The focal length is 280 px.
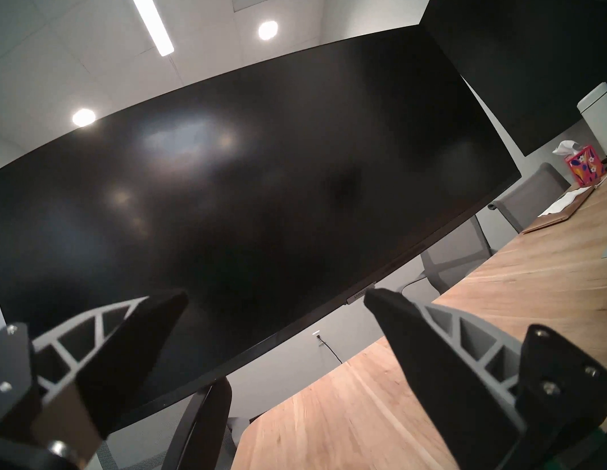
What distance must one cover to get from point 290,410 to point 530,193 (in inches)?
48.96

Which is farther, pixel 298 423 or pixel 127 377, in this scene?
pixel 298 423

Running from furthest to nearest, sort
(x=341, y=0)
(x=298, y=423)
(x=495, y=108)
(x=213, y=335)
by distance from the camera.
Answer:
(x=341, y=0) > (x=495, y=108) > (x=298, y=423) > (x=213, y=335)

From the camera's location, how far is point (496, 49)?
1.108 m

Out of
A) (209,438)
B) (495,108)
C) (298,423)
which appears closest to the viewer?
(209,438)

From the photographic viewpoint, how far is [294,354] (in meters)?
2.520

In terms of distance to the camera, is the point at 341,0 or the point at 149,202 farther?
the point at 341,0

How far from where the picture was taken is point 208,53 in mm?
2124

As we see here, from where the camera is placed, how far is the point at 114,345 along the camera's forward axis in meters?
0.068

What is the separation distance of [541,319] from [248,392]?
254.5 centimetres

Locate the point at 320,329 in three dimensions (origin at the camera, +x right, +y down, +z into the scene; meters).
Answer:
(0.166, 0.879, 2.579)

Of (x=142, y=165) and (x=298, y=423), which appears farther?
(x=298, y=423)

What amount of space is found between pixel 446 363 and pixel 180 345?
10.01 inches

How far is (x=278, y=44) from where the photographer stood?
2.428 m

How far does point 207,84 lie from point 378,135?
24.6 centimetres

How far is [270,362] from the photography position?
2.492 metres

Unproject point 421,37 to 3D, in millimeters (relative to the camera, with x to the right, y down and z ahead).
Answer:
(225, -366, 466)

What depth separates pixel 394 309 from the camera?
9.3 centimetres

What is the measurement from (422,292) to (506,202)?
5.440 feet

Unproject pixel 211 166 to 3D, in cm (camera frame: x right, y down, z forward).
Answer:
(-10.6, -8.0, 31.0)

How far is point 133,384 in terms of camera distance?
7.6cm

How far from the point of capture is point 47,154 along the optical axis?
0.259 m

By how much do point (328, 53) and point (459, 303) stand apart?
658 millimetres
